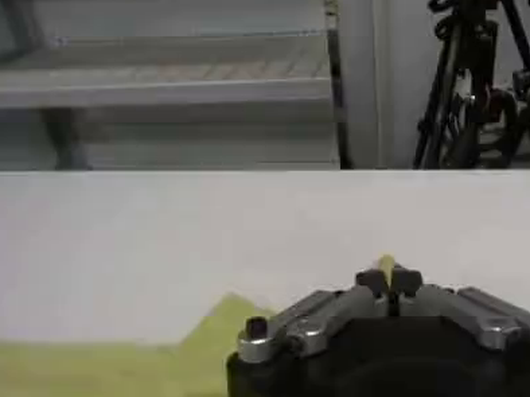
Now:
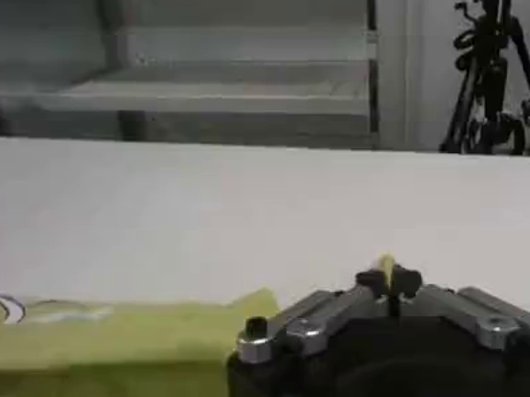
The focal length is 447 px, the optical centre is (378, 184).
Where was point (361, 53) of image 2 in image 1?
[318, 22]
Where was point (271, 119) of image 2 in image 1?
[221, 104]
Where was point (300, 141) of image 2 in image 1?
[258, 128]
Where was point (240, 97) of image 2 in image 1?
[174, 85]
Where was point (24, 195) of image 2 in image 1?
out of view
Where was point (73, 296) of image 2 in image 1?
out of view
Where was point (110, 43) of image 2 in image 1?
[18, 22]
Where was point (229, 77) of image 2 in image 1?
[164, 58]
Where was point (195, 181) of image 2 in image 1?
[72, 237]
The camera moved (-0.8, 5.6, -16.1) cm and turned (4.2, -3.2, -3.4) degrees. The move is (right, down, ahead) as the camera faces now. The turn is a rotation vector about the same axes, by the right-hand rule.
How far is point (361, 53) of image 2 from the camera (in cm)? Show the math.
Match in image 1: (318, 22)
Lens distortion: small
Without the rotation = (318, 22) rotated by (-4.2, 3.2, 3.4) degrees = (353, 56)
Shift in x = 353 - 361 = -8 px, too small to triangulate
Depth by eye ≈ 132.2 cm
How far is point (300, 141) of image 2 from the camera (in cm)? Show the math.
Match in image 1: (258, 128)
Lens distortion: small
Without the rotation = (258, 128) rotated by (-4.2, 3.2, 3.4) degrees = (288, 155)
Shift in y = 155 - 141 = 14 px
Pixels from centre = 155 - 184 = -29 px
Depth = (focal length * move down - pixels from centre * move ahead) / shift = (447 * 5.6 - (-29) * (-16.1)) / 14 = (2503.2 - 466.9) / 14 = 2036.3 / 14 = 145.4 cm
